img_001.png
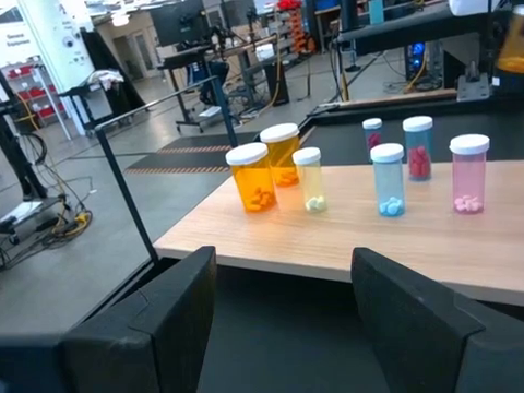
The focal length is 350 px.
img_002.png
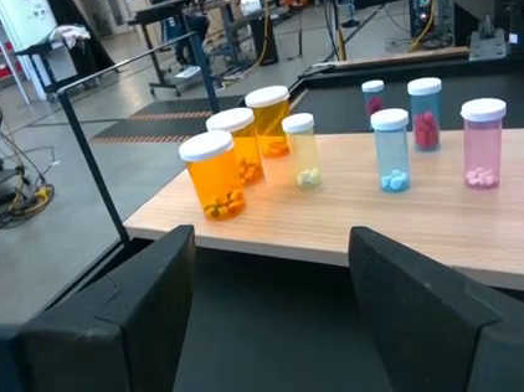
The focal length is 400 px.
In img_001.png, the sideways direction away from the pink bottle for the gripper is left.
